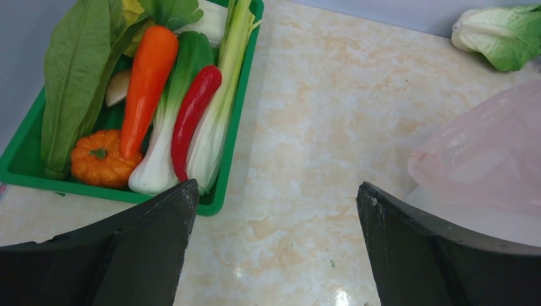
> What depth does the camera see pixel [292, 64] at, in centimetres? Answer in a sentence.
It's about 49.6 cm away.
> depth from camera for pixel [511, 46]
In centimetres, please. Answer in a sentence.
It's roughly 53.0 cm from the lens.
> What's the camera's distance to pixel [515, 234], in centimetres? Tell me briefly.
Roughly 23.4 cm.
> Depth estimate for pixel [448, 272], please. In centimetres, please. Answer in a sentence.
I'd estimate 7.0 cm.
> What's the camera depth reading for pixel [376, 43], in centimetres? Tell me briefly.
55.5 cm from the camera.
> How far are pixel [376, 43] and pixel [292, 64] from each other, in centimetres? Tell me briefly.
19.4 cm
